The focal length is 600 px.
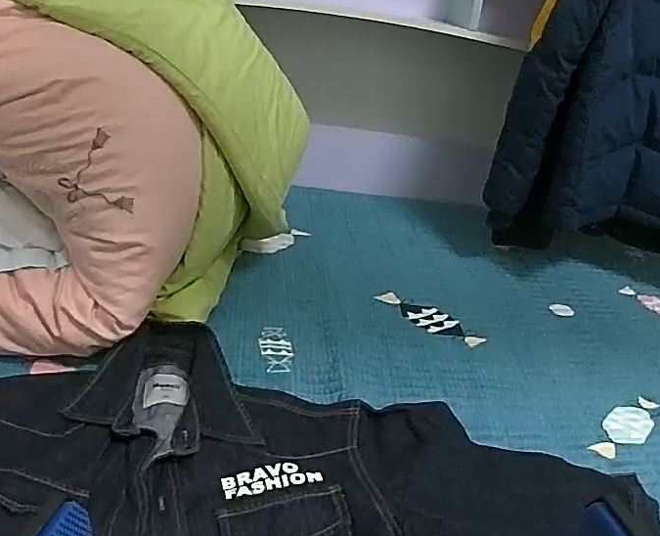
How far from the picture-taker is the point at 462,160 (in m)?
1.257

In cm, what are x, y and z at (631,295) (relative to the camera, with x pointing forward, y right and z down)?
(105.9, 58.0, 4.2)

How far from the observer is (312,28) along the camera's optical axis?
3.593ft

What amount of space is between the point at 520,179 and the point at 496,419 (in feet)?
1.449

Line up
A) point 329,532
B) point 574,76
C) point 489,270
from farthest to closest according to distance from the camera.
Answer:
point 489,270
point 574,76
point 329,532

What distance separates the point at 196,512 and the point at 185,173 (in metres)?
0.380

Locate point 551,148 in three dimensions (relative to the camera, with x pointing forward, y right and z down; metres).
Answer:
(0.939, 0.365, -0.204)

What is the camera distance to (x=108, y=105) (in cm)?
60.6

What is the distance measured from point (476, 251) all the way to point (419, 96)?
33.9 cm

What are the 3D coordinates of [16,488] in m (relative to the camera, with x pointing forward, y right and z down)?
(0.479, -0.295, 0.198)

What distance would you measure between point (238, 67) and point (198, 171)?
6.71 inches

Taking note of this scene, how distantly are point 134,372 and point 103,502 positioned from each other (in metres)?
0.177

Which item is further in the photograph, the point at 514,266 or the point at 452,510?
the point at 514,266

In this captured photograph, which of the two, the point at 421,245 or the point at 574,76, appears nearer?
the point at 574,76

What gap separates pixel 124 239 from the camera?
2.055 ft

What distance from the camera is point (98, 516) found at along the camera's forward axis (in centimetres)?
48.0

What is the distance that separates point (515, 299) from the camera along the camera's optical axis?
975 mm

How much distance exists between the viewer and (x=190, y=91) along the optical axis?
2.255 feet

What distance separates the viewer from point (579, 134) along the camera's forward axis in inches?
34.65

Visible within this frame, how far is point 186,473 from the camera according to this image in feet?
1.777

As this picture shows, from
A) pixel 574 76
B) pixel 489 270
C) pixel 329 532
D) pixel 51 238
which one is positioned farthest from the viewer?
pixel 489 270

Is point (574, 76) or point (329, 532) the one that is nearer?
point (329, 532)

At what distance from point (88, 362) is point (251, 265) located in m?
0.338
